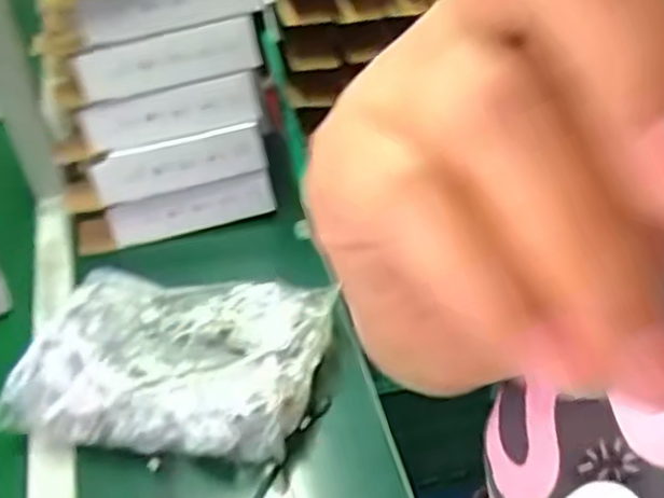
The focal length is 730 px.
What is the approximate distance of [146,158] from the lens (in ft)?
2.84

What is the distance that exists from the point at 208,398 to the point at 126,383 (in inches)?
3.10

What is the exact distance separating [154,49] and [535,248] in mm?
785

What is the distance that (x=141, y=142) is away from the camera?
0.86 meters

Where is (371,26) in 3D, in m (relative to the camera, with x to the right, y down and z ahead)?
(0.051, -0.288, 0.944)

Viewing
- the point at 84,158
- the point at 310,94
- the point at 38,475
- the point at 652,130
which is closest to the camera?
the point at 652,130

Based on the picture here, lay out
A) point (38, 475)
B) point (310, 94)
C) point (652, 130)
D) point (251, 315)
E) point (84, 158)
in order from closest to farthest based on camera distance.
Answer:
point (652, 130)
point (38, 475)
point (251, 315)
point (84, 158)
point (310, 94)

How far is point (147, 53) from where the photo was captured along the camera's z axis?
2.685ft

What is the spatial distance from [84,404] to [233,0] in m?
0.46

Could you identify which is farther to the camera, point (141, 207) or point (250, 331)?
point (141, 207)

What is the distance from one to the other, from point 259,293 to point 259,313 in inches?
1.18

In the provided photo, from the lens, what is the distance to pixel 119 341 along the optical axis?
0.71m

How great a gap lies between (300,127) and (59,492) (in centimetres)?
56.5

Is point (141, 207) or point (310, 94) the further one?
point (310, 94)

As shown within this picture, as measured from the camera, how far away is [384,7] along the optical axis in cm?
91.6

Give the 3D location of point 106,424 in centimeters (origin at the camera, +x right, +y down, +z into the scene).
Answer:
(-21.2, 16.4, 68.5)

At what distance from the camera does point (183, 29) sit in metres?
0.82

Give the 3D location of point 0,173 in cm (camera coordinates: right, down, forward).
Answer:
(-50.5, -11.6, 111.4)

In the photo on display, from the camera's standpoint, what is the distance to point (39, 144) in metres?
1.10

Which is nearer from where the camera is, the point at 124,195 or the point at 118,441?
the point at 118,441

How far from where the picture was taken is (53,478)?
67.6 centimetres

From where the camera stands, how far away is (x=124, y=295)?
0.80 meters

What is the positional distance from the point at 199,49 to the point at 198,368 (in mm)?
365
